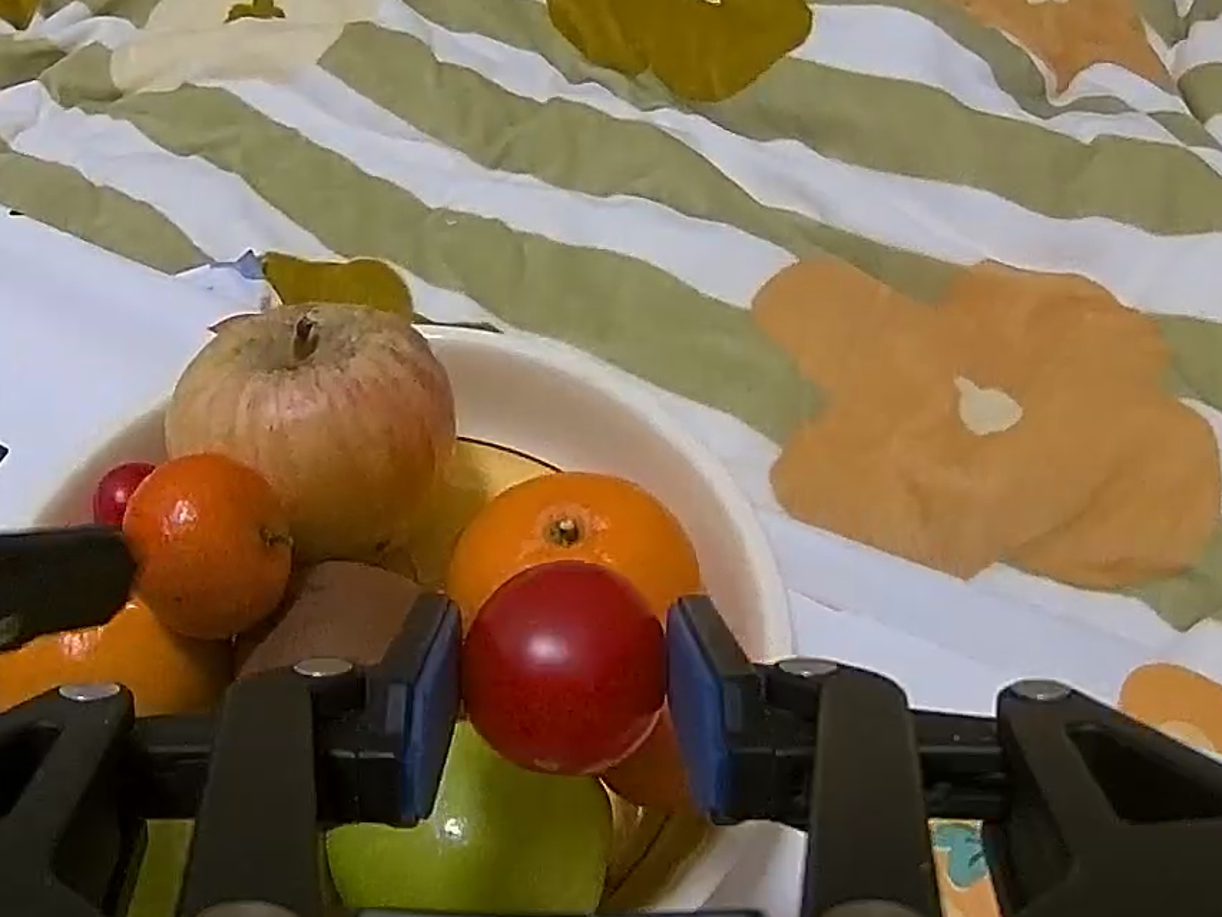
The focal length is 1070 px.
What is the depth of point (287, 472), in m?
0.240
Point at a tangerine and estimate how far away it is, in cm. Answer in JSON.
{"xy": [208, 536], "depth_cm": 20.9}
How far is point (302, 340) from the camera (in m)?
0.259
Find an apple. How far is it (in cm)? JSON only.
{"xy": [510, 840], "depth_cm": 18.1}
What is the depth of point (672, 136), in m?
0.745
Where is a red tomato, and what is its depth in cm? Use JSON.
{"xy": [566, 652], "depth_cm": 13.3}
